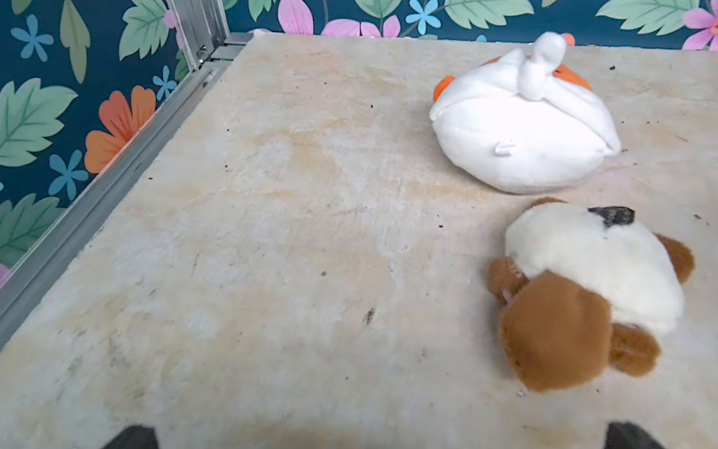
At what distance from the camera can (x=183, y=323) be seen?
237 millimetres

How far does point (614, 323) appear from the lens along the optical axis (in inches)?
7.41

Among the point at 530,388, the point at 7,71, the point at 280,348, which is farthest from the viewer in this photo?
the point at 7,71

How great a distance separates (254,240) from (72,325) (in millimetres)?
93

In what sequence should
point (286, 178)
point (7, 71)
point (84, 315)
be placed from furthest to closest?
point (7, 71)
point (286, 178)
point (84, 315)

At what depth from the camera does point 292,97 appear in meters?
0.368

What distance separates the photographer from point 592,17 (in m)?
0.381

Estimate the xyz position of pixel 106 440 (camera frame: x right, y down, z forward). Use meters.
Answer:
(-0.100, 0.080, 0.203)

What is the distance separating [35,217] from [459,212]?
309 millimetres

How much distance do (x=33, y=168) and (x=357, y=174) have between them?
0.793ft

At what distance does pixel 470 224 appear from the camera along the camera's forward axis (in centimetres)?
25.8

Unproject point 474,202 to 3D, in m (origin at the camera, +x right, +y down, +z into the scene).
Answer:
(0.068, -0.013, 0.268)

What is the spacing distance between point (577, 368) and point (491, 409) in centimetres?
3.8

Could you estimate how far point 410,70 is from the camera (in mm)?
384

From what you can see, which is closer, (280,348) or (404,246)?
(280,348)

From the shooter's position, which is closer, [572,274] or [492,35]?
[572,274]

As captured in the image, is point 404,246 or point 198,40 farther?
point 198,40

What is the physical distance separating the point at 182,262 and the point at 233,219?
0.117ft

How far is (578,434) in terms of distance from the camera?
0.182 meters

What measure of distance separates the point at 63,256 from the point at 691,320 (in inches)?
12.85

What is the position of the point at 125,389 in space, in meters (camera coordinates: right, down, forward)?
(-0.100, 0.066, 0.217)

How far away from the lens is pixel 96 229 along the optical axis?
0.956 ft

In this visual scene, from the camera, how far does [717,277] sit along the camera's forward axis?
0.220 m
